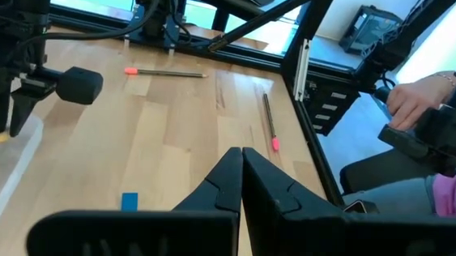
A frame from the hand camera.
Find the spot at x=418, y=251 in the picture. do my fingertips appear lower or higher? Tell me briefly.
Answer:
The fingertips are higher in the picture.
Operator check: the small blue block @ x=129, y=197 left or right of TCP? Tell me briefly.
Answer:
Hmm, left.
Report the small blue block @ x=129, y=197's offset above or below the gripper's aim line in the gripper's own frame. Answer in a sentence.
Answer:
Shift 0.170m down to line up.
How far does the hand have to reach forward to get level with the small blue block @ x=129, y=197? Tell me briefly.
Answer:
About 0.199m.
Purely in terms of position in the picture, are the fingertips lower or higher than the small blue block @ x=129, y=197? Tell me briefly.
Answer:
In the picture, the fingertips appear higher than the small blue block @ x=129, y=197.
